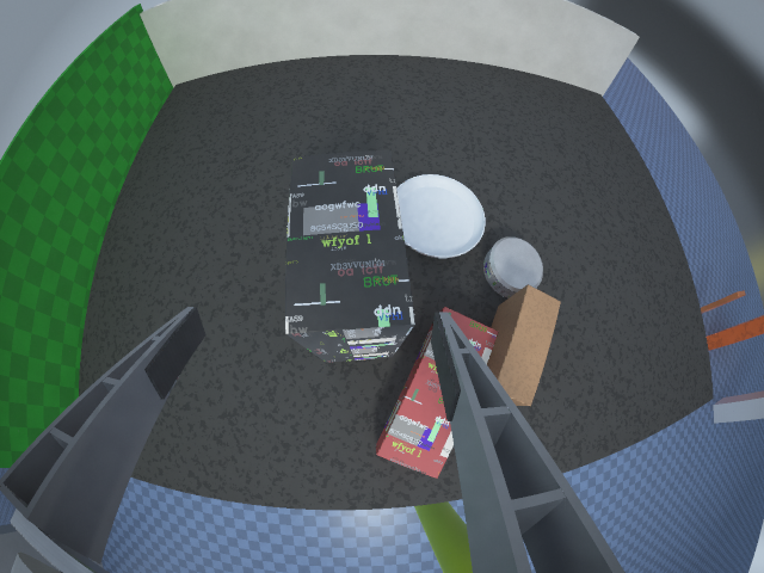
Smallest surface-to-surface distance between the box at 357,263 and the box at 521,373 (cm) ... 10.5 centimeters
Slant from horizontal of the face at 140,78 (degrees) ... 90 deg
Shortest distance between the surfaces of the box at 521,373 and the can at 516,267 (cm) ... 1.5 centimeters
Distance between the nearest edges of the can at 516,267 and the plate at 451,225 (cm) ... 2.0 centimeters
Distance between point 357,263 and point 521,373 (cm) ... 20.9 centimeters
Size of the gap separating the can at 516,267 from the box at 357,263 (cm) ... 14.2 centimeters
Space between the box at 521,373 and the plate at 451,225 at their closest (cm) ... 8.5 centimeters
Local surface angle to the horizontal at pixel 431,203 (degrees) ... 0 deg
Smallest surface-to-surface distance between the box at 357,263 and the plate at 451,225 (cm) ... 2.7 centimeters
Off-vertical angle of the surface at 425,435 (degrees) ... 90 deg
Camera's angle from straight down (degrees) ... 20 deg
